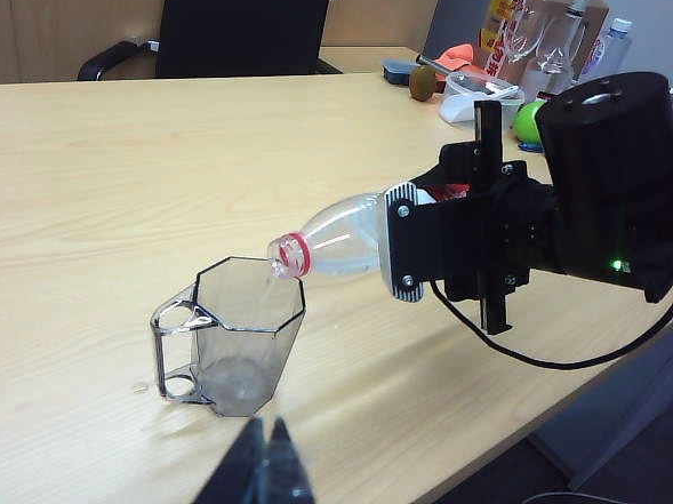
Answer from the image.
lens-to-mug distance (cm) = 34.3
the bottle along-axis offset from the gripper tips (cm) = 25.1
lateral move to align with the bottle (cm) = 2.0 right
